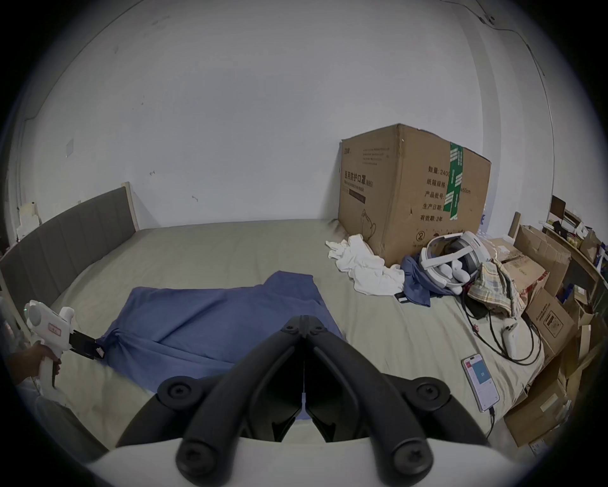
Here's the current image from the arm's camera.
Query: What is the true 3D distance from point (x=332, y=185) to point (x=185, y=257)?
[A] 90.2 centimetres
[B] 167.8 centimetres
Result: [A]
Query: What is the true 3D distance from point (x=209, y=229) to point (x=229, y=356)?
[A] 27.1 centimetres
[B] 57.3 centimetres
[C] 39.4 centimetres
[D] 83.2 centimetres
Result: [D]
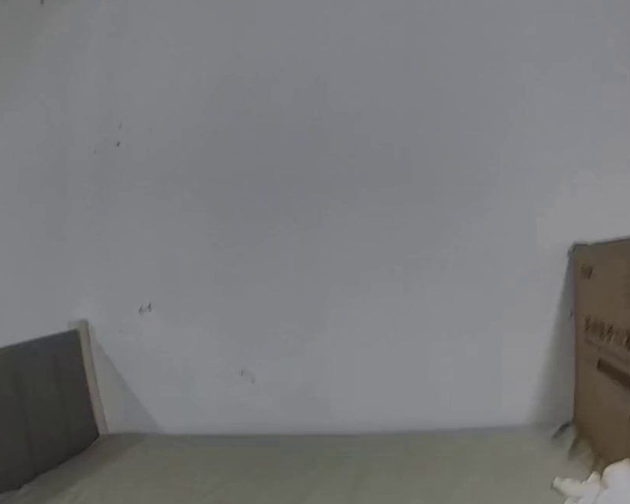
Query: What is the true 3D distance from point (x=573, y=258) to point (x=220, y=136)?
[A] 259.6 centimetres
[B] 105.4 centimetres
[C] 165.4 centimetres
Result: [B]
Query: What is the true 3D distance from point (x=275, y=353) to point (x=384, y=341)?
[A] 31.2 centimetres
[B] 91.9 centimetres
[C] 18.2 centimetres
[D] 53.5 centimetres
Result: [A]
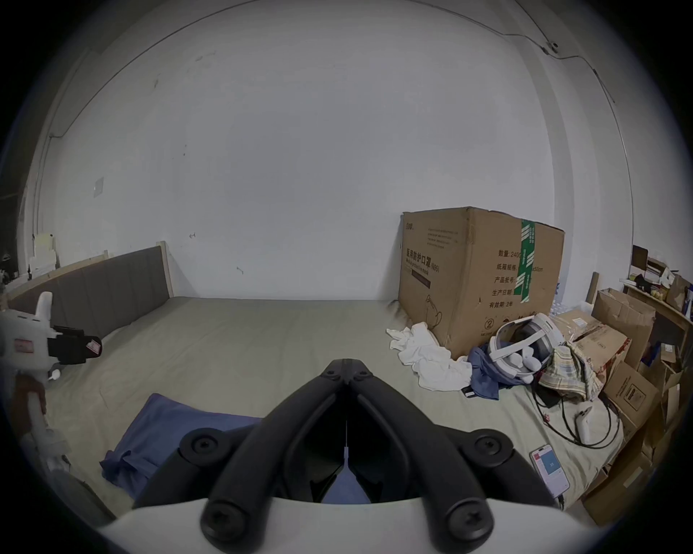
Query: What is the true 3D distance from point (x=424, y=150) to point (x=492, y=414)?
[A] 254.4 centimetres
[B] 123.9 centimetres
Result: [B]
Query: What is the true 3D distance from point (x=240, y=270) to point (x=377, y=280)?
[A] 151.7 centimetres
[B] 79.8 centimetres
Result: [B]
